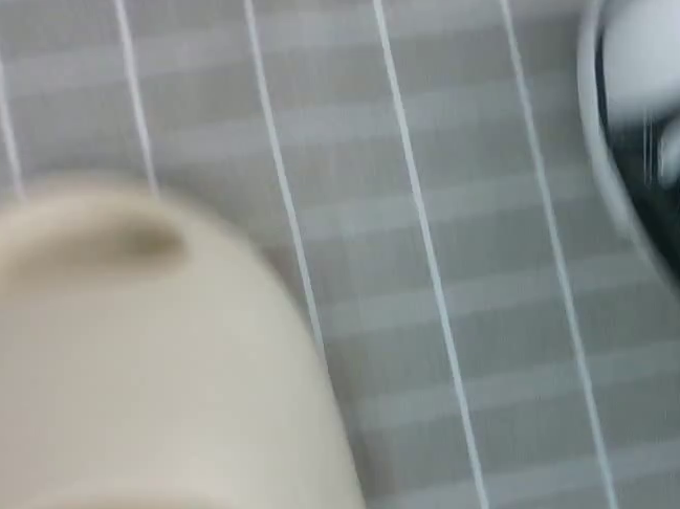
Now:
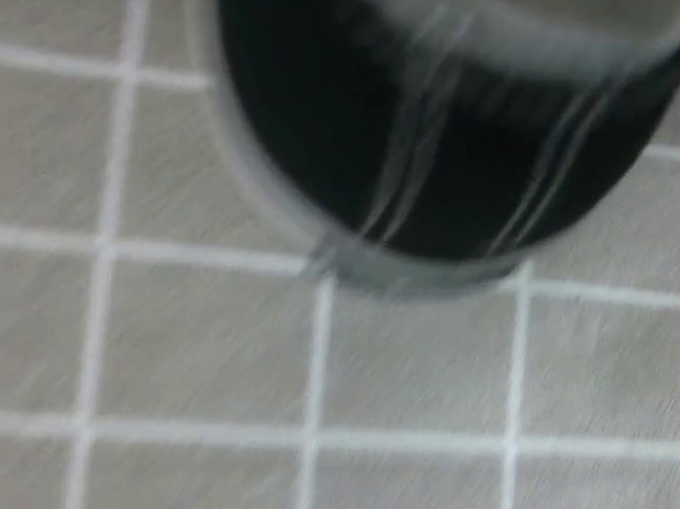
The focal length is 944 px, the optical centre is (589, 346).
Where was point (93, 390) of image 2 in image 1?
[385, 31]
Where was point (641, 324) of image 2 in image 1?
out of view
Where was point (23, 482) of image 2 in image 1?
[365, 89]
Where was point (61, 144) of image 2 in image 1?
out of view
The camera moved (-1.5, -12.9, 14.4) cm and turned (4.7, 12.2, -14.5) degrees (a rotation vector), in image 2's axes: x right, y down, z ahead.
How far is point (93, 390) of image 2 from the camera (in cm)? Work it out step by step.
Match in image 1: (385, 31)
Lens distortion: small
With the camera's turn undone = (385, 31) rotated by (-4.7, -12.2, 14.5) degrees = (254, 30)
Shift in y = 30 − 390 = -360 px
Pixels from centre = 30 − 346 = -316 px
Depth = (focal length × move down − pixels from centre × move ahead) / shift = (944 × (-12.9) − (-316) × 14.4) / (-360) = (-12177.6 − (-4550.4)) / (-360) = -7627.2 / (-360) = 21.2 cm
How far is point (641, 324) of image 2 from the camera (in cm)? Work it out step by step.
Match in image 1: out of view, so can't triangulate
Depth by eye ≈ 25.6 cm
